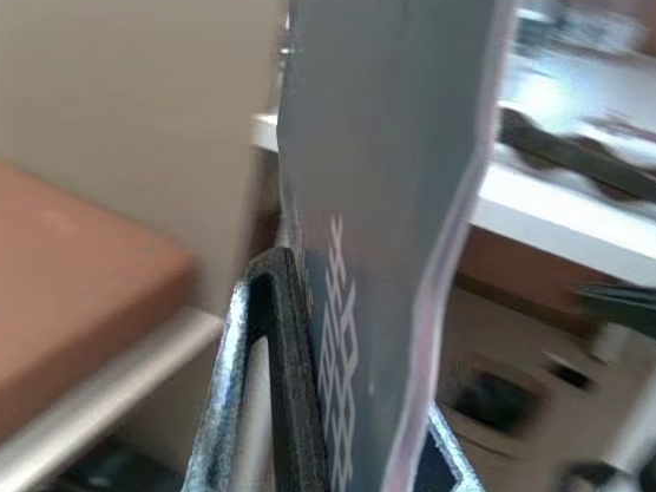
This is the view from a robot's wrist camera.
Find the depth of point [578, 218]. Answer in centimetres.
Around 82.1 centimetres.
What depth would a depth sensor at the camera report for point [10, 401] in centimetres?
Around 73.4 centimetres.
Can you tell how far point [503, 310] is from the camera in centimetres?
Around 207.8 centimetres.
